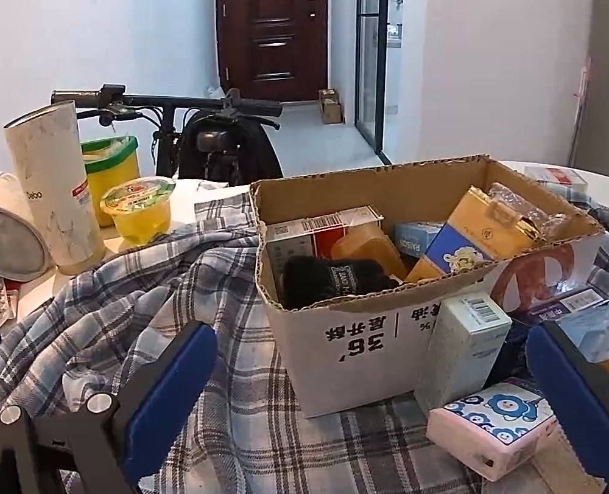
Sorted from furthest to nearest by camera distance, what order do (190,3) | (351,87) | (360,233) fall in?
1. (351,87)
2. (190,3)
3. (360,233)

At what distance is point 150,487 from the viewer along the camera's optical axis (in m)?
0.157

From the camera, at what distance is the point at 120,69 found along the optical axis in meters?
1.273

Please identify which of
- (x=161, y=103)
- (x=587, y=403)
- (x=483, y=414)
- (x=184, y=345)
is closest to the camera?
(x=587, y=403)

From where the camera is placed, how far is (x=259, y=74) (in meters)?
3.692

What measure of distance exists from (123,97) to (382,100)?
2.141 meters

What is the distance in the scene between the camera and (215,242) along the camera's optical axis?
34.4 cm

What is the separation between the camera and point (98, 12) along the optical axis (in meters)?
0.999

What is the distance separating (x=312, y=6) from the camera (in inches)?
131.15

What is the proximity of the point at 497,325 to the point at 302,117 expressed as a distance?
3.662 meters

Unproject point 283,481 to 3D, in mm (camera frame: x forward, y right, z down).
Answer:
(179, -17, 130)

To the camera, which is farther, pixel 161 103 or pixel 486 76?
pixel 486 76

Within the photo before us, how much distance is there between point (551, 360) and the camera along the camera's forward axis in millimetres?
84

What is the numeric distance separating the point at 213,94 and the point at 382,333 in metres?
3.357

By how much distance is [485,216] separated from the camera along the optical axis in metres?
0.198

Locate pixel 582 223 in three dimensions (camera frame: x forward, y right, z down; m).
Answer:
(0.202, 0.186, -0.013)

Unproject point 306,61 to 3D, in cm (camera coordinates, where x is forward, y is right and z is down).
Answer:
(366.7, -4.1, -196.7)

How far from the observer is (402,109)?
5.539 ft

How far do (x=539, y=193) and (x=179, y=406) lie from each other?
272 mm

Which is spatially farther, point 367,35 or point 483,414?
point 367,35

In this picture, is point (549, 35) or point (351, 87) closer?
point (549, 35)

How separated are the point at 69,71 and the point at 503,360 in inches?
48.97

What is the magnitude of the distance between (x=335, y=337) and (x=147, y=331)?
14.9 centimetres
